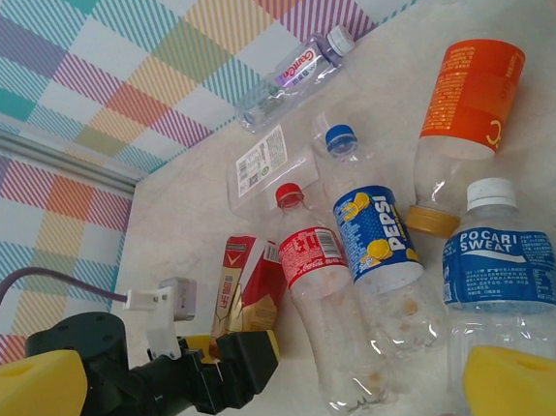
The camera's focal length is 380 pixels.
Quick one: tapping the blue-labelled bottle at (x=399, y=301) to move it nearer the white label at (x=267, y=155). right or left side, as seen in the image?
right
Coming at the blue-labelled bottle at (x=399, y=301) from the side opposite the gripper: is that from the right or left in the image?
right
